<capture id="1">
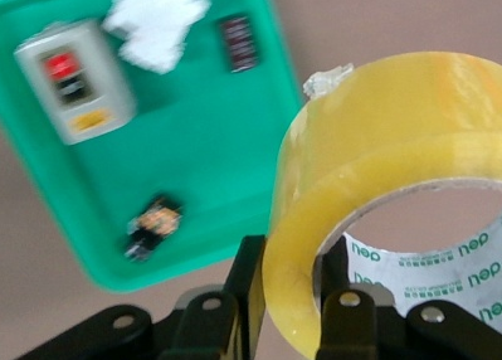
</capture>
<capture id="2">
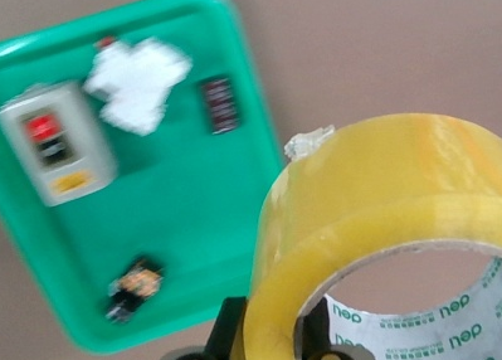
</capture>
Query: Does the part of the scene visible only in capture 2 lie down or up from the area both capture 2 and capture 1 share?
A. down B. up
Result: B.
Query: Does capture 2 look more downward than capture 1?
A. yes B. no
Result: B.
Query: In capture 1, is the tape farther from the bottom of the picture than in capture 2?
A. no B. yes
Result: B.
